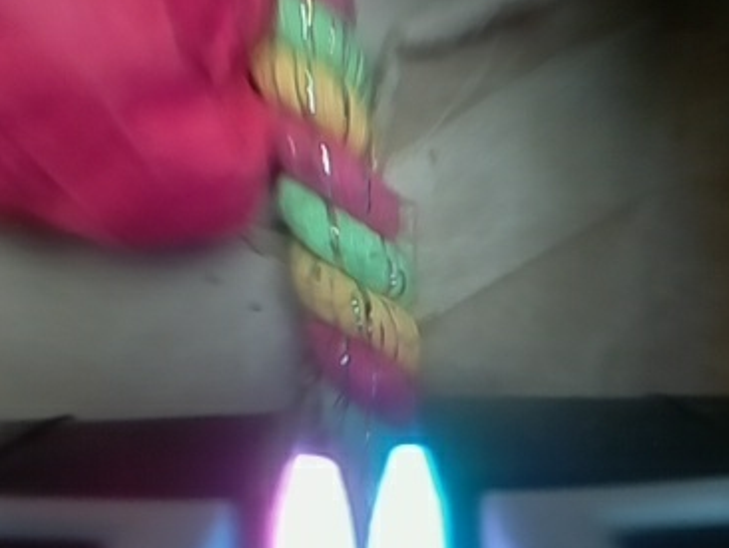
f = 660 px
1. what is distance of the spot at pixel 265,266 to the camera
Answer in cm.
11 cm
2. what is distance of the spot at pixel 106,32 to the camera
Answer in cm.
7 cm
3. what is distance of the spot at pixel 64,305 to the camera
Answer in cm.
10 cm
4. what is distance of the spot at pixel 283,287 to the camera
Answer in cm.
11 cm
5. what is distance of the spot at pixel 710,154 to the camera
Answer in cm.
11 cm
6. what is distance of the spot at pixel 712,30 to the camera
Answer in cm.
11 cm
